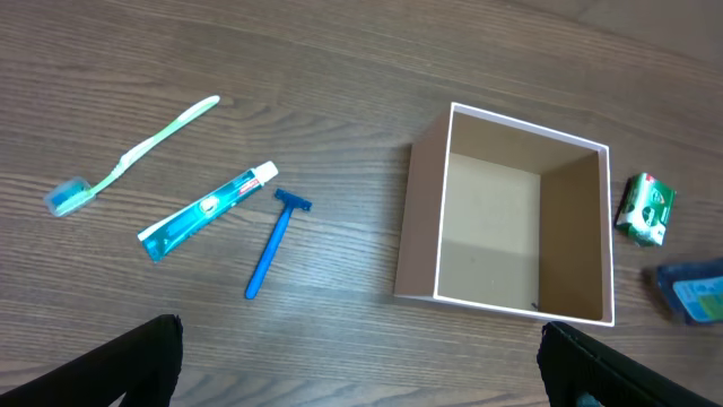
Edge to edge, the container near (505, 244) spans 8.2 inches.
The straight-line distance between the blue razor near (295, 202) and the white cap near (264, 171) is 1.8 inches.
